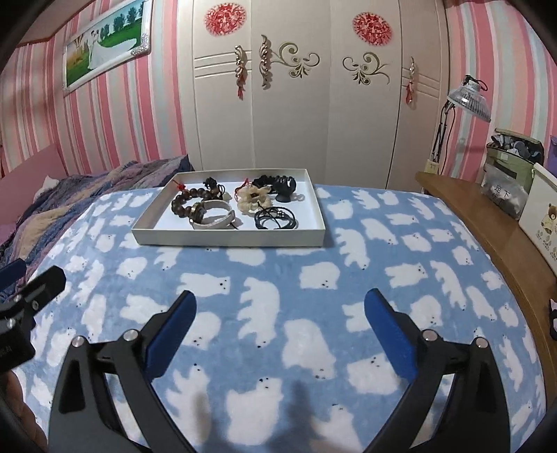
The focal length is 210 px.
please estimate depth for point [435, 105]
34.2 inches
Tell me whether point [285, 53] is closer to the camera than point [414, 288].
No
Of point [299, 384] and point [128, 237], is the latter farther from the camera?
Yes
